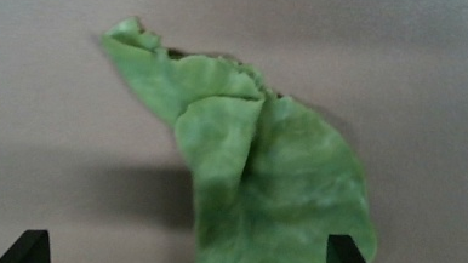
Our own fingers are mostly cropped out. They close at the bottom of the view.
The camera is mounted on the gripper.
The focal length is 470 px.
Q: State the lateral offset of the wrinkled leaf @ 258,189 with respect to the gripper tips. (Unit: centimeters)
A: 2.7 centimeters right.
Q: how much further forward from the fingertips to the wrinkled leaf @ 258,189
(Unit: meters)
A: 0.032 meters along the approach axis.
